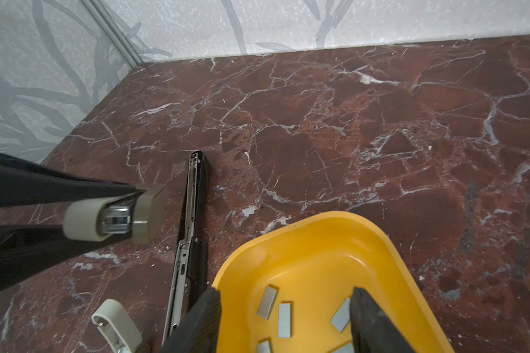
**Question:** Where do I need to move, side to side and up and down, to be pointing at the grey staple strip at x=341, y=317? Roughly is fine. Use a full sentence.
**Answer:** Lining the jaws up with the grey staple strip at x=341, y=317 requires a translation of 6 centimeters right and 14 centimeters down.

**Question:** How far is it, along the gripper's heading, from the fingertips to the grey staple strip at x=341, y=317? Roughly is fine. Use a full sentence.
**Answer:** In the pointing direction, the distance still to close between the jaws and the grey staple strip at x=341, y=317 is 8 centimeters.

**Question:** How far away along the pointing direction is the yellow tray at x=332, y=252 from the gripper fingertips? Roughly is fine. Use a full sentence.
**Answer:** Moving straight along its axis, the tool tip reaches the level of the yellow tray at x=332, y=252 after 13 centimeters.

**Question:** If I wanted my jaws lined up with the yellow tray at x=332, y=252, how far would I slide sideways? Roughly is fine. Use a full sentence.
**Answer:** In the left-right direction, the yellow tray at x=332, y=252 is displaced from the claw by 6 centimeters right.

